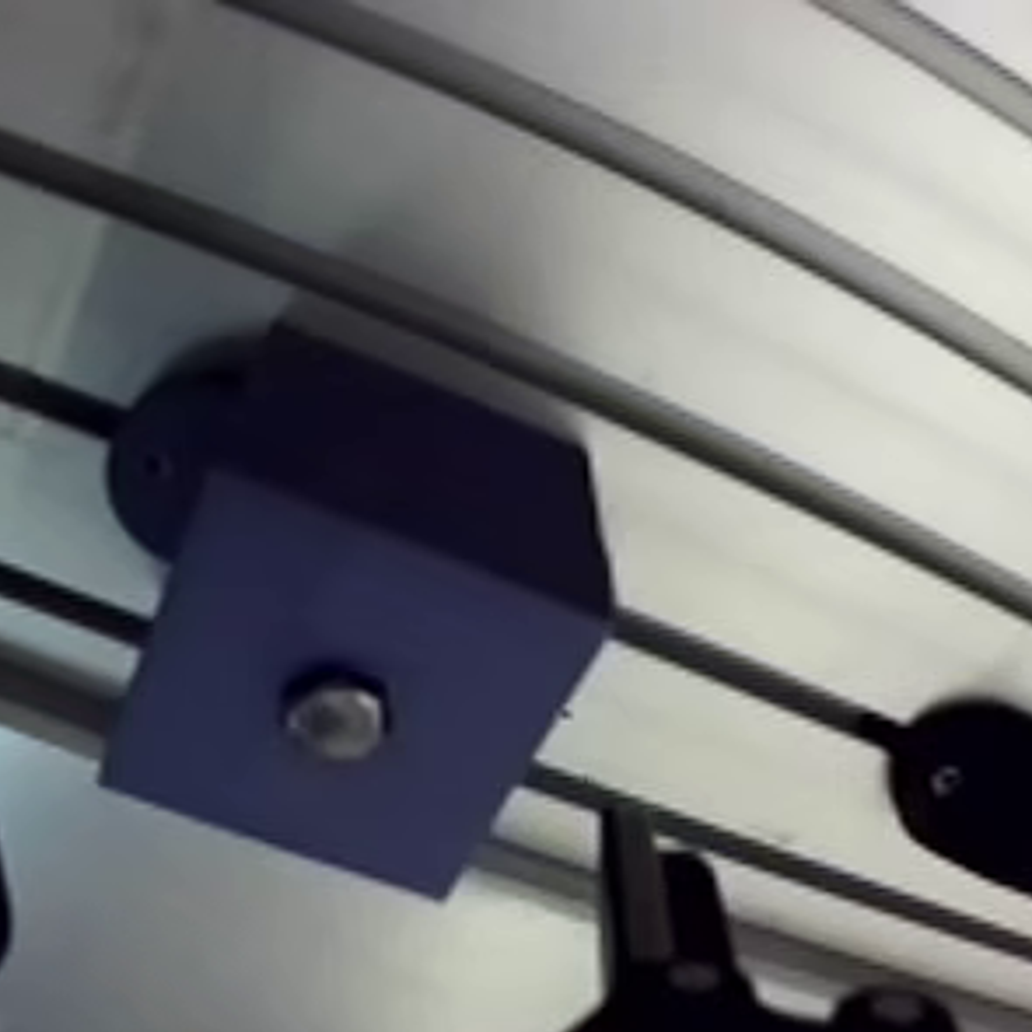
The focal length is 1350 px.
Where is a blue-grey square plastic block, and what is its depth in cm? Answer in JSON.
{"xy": [386, 564], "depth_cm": 22.5}
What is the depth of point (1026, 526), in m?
0.30
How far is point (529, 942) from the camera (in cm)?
36.2
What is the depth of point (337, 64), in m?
0.24
